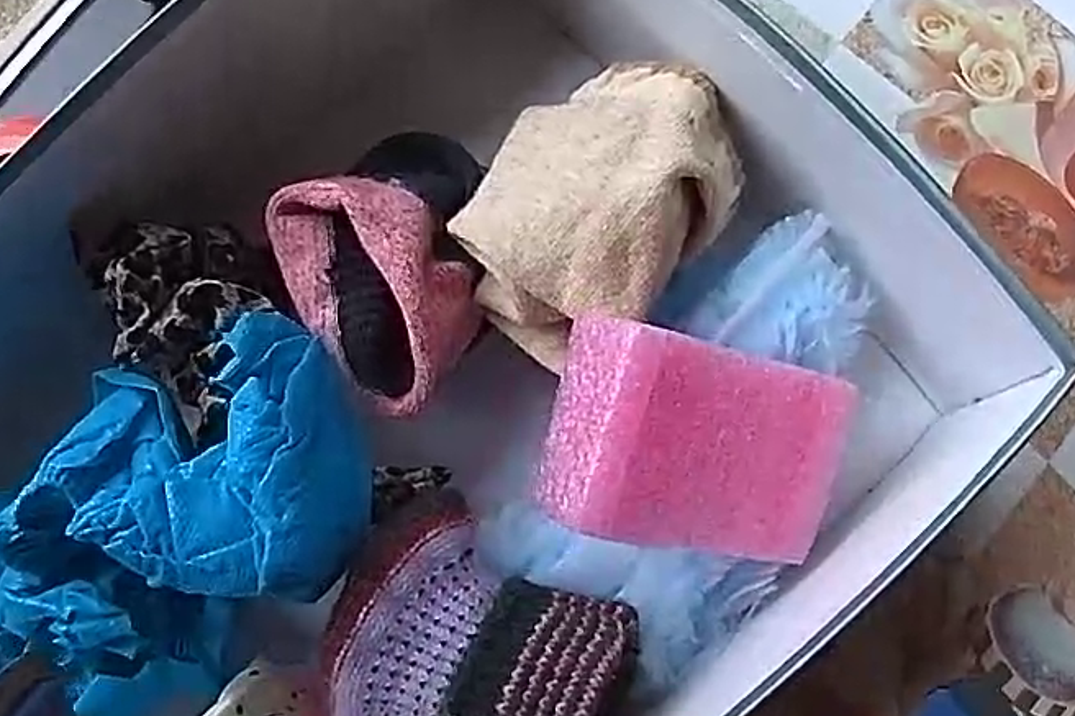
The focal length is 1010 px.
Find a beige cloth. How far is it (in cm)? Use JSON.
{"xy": [602, 189], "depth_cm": 22.7}
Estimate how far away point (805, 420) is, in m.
0.224
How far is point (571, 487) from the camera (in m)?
0.212
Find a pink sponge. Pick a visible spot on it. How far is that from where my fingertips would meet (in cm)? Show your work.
Where the fingertips would meet: pixel (498, 668), depth ≈ 12.9 cm
Pink sponge: pixel (684, 441), depth ≈ 21.1 cm
Forward = object depth − fingertip depth = 21.1 − 12.9 = 8.2 cm
Right of the fingertips ≈ 4.0 cm
Down from the fingertips ≈ -2.6 cm
Total distance = √(forward² + right² + down²) = √(8.2² + 4.0² + (-2.6)²) = 9.5 cm
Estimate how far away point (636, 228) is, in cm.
22.4
